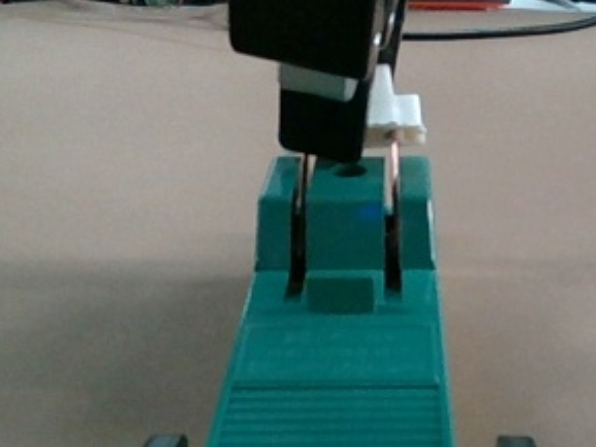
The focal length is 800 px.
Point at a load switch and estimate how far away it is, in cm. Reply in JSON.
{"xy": [330, 415], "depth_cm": 14.2}
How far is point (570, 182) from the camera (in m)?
0.314
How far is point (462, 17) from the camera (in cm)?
59.7
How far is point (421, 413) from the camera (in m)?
0.143
